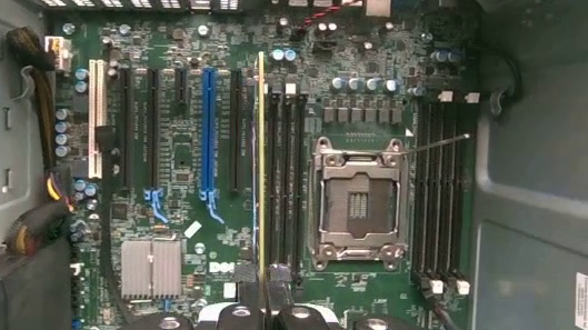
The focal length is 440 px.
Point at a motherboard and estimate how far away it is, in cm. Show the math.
Position in the image: (364, 213)
Edge pixels: (67, 169), (473, 157)
Span in the image = √((473 − 67)² + (169 − 157)²) = 406 px
True span ≈ 31.5 cm
Distance = focal length × true span / span in the image = 440 × 31.5 / 406 = 34.1 cm
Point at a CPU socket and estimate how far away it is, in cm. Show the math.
Position in the image: (357, 188)
Edge pixels: (358, 151), (358, 259)
Span in the image = 259 − 151 = 108 px
True span ≈ 8.4 cm
Distance = focal length × true span / span in the image = 440 × 8.4 / 108 = 34.2 cm
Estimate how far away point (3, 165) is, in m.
0.271
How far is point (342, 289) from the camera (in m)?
0.344
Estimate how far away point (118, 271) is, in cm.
33.8
